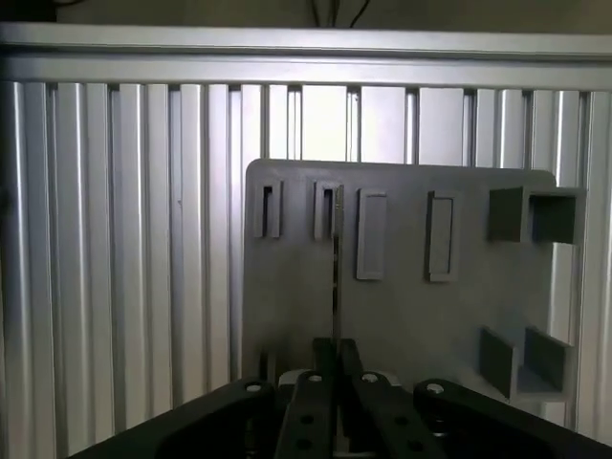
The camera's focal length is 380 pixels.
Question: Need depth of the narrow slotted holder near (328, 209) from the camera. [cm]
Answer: 24.2 cm

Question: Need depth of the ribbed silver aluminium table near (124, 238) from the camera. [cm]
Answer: 25.1 cm

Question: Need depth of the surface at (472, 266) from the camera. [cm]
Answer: 25.0 cm

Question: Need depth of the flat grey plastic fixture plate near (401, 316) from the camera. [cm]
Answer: 25.0 cm

